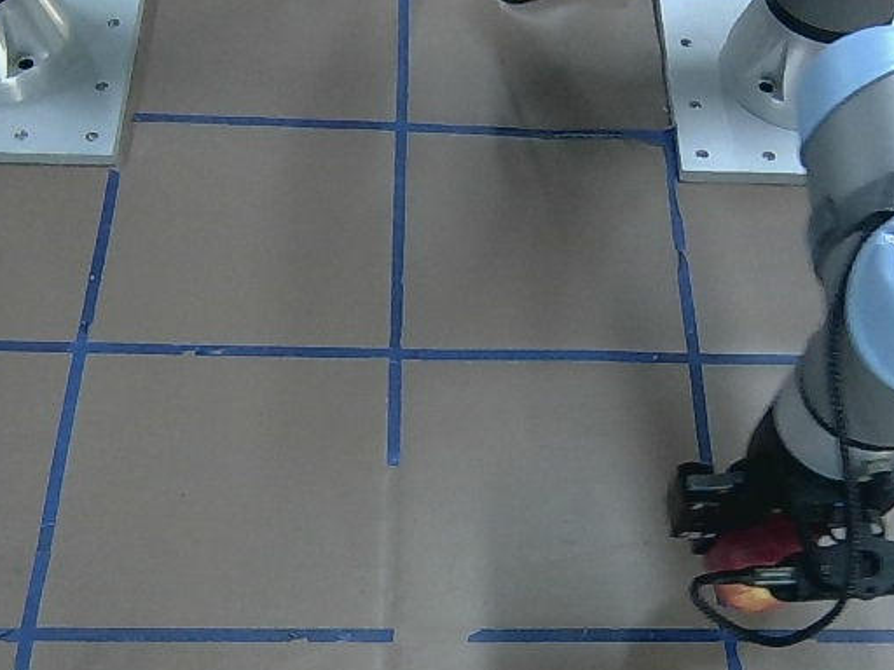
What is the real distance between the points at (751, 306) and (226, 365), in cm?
43.2
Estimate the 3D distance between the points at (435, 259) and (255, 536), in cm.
28.9
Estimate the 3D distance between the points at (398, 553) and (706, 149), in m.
0.474
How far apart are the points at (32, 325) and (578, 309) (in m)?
0.438
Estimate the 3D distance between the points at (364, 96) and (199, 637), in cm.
52.9
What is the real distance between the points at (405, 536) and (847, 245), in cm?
42.9
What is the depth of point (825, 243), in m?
0.588
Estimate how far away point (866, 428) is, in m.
0.579
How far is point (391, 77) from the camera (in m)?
1.117
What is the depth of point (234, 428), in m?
0.932
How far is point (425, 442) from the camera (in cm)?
93.1
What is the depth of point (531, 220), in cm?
104.3
